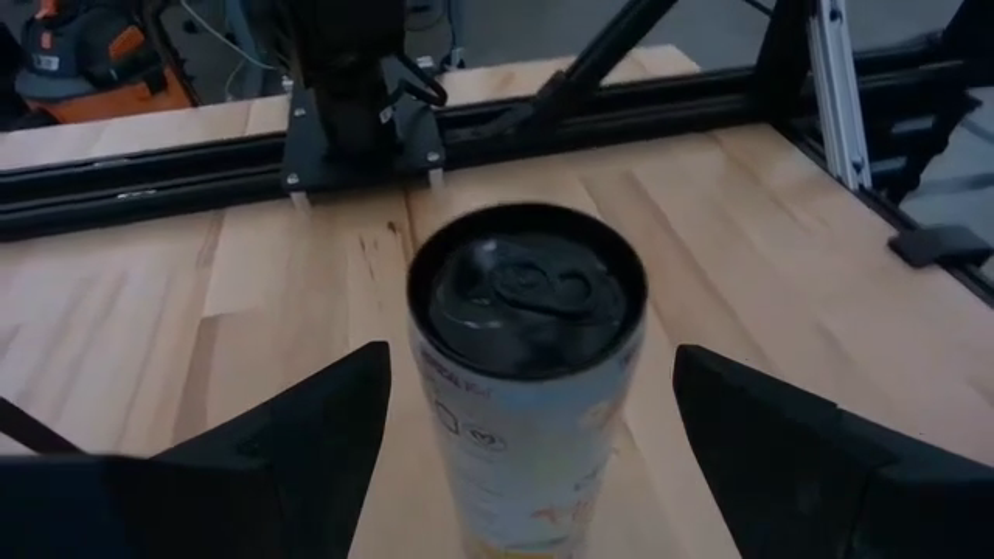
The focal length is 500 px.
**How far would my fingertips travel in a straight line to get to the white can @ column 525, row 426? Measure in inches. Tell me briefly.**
0.5 in.

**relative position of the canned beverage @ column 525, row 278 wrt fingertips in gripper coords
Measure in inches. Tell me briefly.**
You'd move 0.2 in to the left, 0.7 in up and 0.5 in forward.

